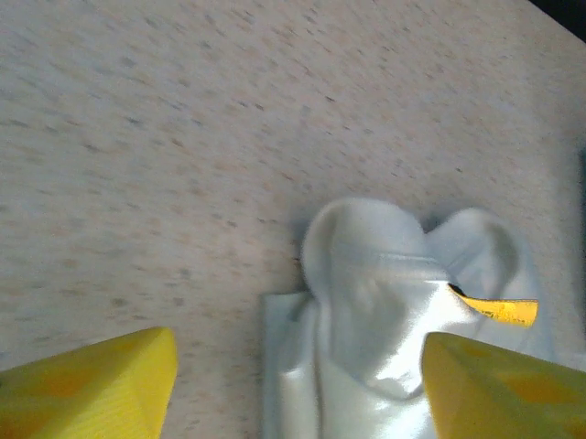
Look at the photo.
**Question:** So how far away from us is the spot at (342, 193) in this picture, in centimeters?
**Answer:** 19.4 centimeters

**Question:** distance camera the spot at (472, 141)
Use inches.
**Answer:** 10.1 inches

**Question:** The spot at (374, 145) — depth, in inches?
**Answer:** 8.2 inches

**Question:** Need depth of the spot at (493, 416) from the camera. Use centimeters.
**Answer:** 6.1 centimeters

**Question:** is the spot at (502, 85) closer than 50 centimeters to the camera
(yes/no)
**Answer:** yes

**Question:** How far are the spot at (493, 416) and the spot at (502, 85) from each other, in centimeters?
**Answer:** 29.6 centimeters

